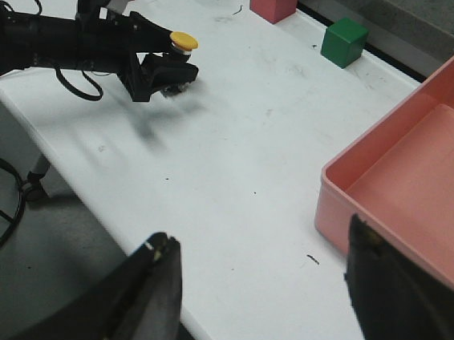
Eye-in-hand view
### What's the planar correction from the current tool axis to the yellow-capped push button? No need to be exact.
Shift 101 mm left and 25 mm up.

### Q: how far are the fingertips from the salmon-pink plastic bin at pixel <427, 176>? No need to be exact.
Close to 439 mm.

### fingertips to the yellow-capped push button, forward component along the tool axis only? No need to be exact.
433 mm ahead.

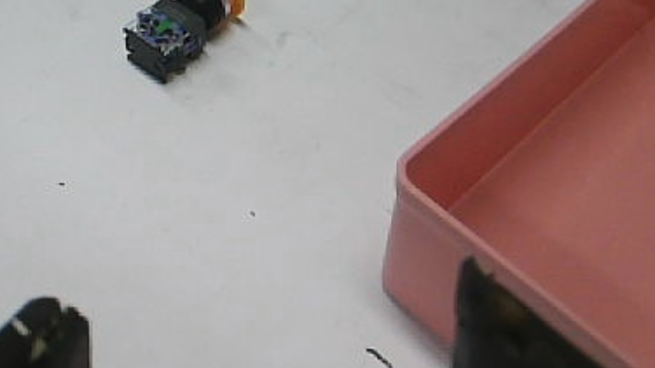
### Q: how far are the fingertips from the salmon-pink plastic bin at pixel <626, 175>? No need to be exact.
Close to 441 mm.

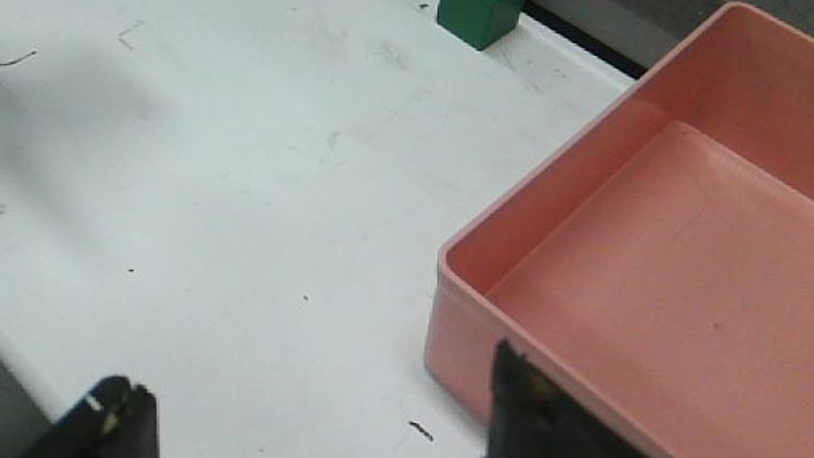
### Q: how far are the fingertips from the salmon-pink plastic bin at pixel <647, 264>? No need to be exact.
Close to 442 mm.

